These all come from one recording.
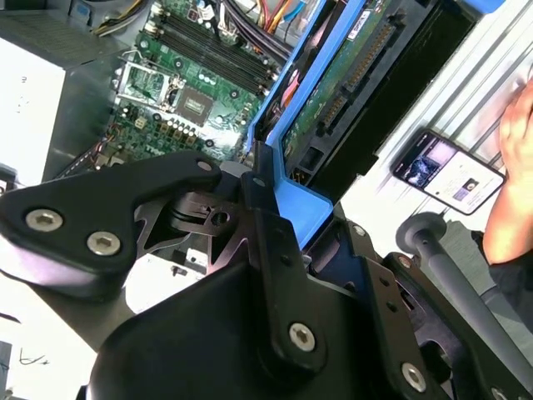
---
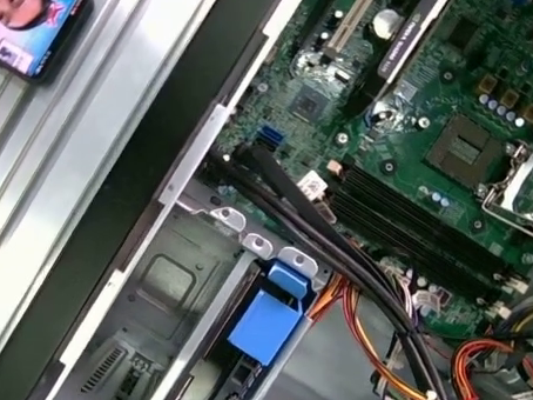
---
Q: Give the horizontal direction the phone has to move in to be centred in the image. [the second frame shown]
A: Right
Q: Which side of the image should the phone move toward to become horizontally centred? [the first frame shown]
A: Left
